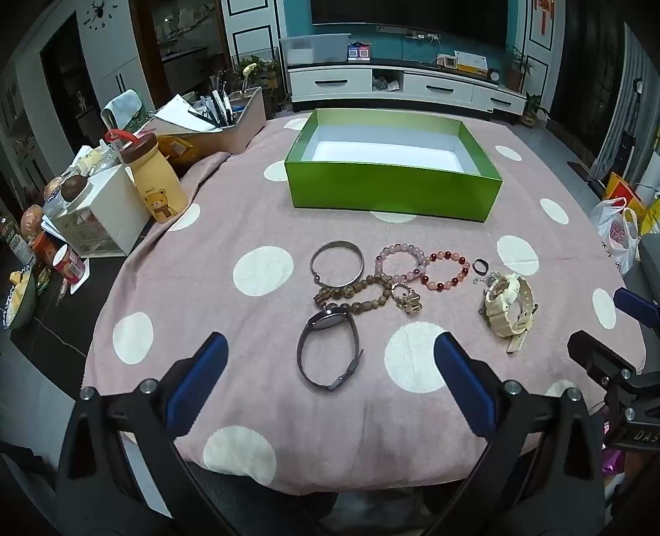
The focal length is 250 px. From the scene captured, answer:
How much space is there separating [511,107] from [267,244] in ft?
7.974

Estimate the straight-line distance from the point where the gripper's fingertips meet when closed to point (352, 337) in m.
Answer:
0.106

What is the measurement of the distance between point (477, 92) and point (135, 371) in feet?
7.831

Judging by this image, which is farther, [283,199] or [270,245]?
[283,199]

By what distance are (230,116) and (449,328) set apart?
523mm

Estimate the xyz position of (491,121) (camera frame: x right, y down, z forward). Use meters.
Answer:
(1.414, -1.232, 1.639)

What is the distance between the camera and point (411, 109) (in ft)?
5.500

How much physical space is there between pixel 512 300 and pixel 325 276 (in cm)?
19.6

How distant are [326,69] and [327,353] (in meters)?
1.876

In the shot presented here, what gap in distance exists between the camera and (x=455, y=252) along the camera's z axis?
0.280 m

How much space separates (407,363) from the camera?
0.207 metres

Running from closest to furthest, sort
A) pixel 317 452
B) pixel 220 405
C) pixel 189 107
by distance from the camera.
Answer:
pixel 317 452, pixel 220 405, pixel 189 107

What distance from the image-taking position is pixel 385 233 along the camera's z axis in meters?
0.304

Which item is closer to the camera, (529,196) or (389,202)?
(389,202)

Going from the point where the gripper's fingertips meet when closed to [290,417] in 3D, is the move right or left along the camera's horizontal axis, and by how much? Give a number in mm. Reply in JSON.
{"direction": "left", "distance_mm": 33}

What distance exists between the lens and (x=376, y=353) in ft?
0.708

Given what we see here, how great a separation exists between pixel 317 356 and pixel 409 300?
0.336 feet

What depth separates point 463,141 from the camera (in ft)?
1.214

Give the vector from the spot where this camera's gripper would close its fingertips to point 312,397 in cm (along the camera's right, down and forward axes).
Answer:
(-1.5, 8.2, 6.4)

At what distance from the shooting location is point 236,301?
256 millimetres

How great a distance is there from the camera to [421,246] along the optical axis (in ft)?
0.946

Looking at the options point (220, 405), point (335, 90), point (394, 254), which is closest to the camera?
point (220, 405)

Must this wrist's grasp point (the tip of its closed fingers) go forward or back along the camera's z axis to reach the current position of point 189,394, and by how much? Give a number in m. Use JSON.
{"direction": "back", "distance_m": 0.062}

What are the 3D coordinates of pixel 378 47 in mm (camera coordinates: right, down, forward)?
(393, -1735, 1484)

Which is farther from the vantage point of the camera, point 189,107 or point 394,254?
point 189,107

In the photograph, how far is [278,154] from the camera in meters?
0.441

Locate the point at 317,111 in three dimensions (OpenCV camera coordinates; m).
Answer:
(-0.022, -0.274, 0.405)
